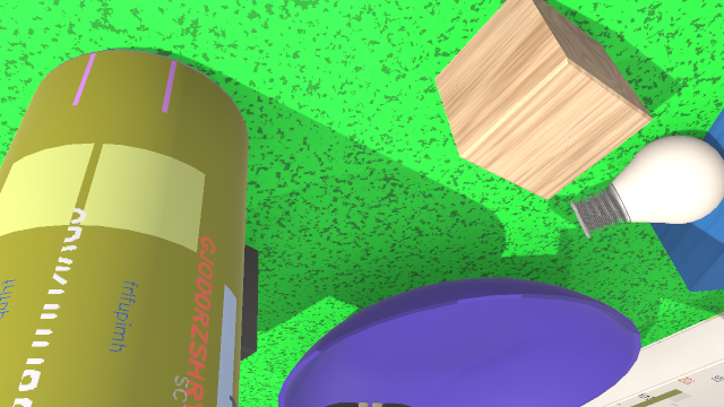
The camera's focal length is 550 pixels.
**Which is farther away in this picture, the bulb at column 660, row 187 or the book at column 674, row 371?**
the book

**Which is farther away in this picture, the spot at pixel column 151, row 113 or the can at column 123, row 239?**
the spot at pixel column 151, row 113

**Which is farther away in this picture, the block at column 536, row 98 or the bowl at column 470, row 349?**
the bowl

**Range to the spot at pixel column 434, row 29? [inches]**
Somewhere near 6.5 in.

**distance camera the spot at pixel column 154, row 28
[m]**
It's 0.155 m away.

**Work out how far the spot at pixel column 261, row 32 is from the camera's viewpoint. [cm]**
Looks like 16.0 cm.

